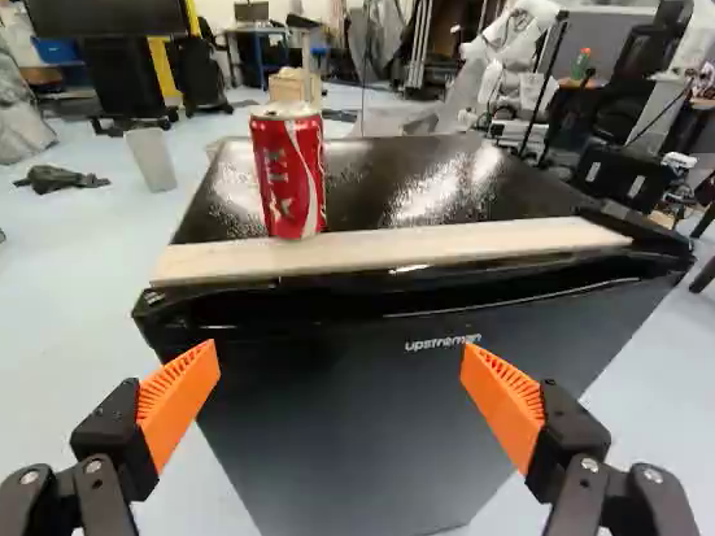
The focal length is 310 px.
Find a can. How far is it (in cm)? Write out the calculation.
Position in the image: (290, 173)
Opposite edges: (257, 174), (323, 167)
Span in pixels = sqrt((323 - 257)^2 + (174 - 167)^2) = 66 px
Physical span: about 5.4 cm
Depth = focal length * physical span / span in pixels = 310 * 5.4 / 66 = 25.4 cm
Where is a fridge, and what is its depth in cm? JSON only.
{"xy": [351, 441], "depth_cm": 37.8}
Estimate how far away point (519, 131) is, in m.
2.02
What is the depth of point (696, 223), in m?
1.97
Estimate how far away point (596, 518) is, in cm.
8.7
